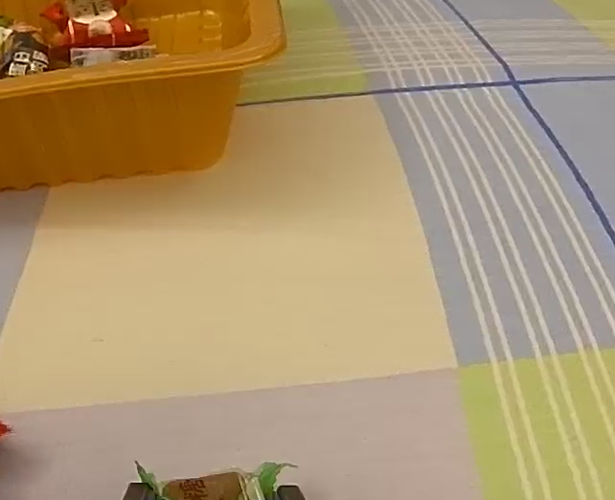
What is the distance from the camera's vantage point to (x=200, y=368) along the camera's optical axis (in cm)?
21.3

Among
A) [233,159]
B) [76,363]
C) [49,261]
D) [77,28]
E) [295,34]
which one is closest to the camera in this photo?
[76,363]

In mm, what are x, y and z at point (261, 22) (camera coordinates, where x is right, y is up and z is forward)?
(-15, 84, 255)

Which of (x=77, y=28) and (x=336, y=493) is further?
(x=77, y=28)

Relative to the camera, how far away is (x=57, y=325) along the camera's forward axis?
9.00 inches

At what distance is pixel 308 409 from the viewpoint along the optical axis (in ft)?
0.656

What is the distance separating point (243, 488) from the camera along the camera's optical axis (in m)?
0.147

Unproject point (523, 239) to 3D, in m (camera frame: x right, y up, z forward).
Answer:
(0.079, 0.005, 0.254)

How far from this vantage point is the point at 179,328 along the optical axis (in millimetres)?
226

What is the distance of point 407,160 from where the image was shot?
29.6 centimetres

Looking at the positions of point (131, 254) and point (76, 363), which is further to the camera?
point (131, 254)

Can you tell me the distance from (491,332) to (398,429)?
1.92 inches

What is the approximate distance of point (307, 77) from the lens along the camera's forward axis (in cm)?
35.7

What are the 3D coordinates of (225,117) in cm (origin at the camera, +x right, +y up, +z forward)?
(-3.1, 5.2, 27.7)

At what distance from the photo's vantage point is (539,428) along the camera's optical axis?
0.625 feet

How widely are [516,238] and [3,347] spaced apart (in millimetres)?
184

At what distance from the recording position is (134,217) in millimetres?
273

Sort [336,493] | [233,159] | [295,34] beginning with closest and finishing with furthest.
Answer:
1. [336,493]
2. [233,159]
3. [295,34]

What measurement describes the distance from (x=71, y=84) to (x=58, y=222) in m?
0.065

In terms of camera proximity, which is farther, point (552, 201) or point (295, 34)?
point (295, 34)

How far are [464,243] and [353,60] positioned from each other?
0.507ft

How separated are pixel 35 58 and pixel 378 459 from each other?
0.262 metres

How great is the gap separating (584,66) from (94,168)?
0.258 metres
